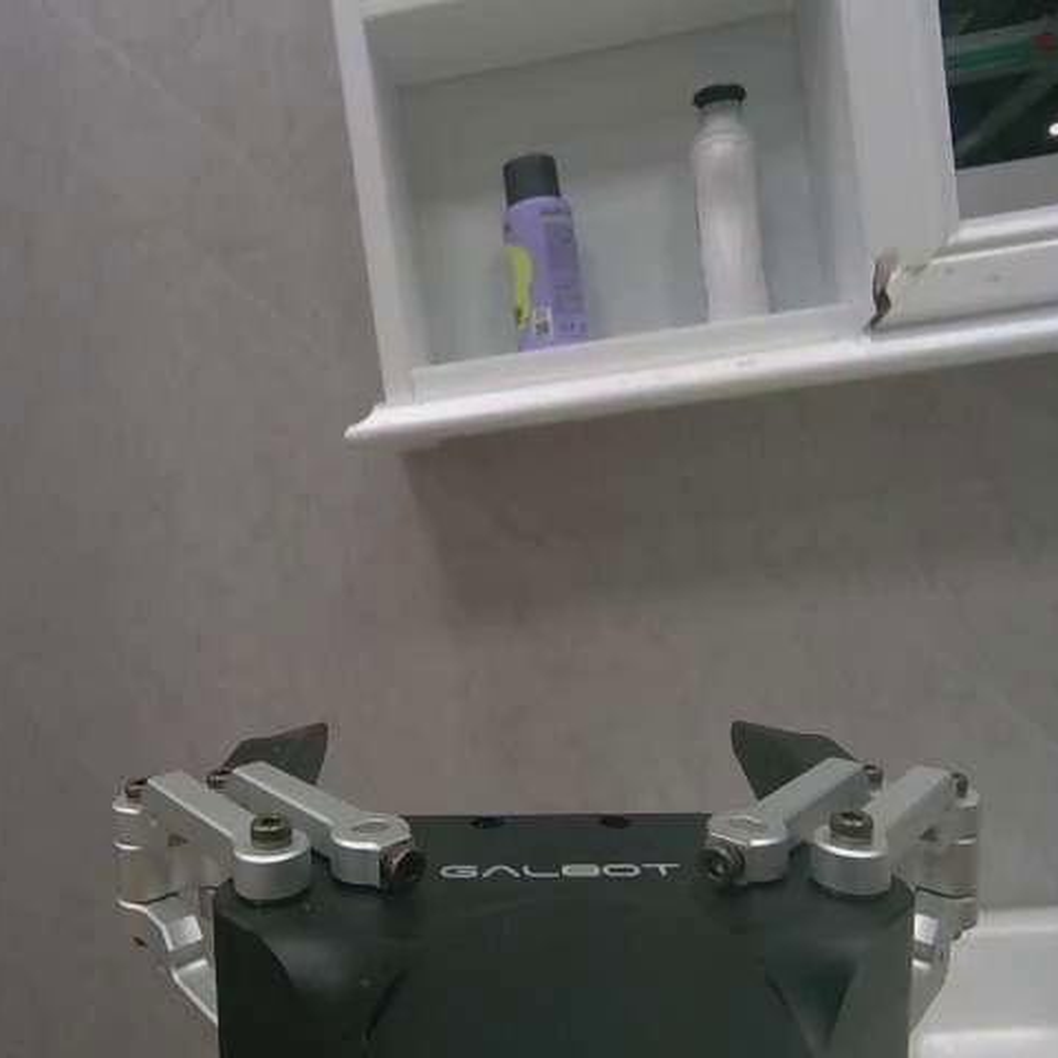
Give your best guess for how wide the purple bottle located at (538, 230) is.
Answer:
4.2 centimetres
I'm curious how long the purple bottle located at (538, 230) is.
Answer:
12.0 centimetres
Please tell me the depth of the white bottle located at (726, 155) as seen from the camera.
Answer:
53.7 centimetres
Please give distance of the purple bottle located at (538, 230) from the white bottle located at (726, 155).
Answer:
13.2 centimetres
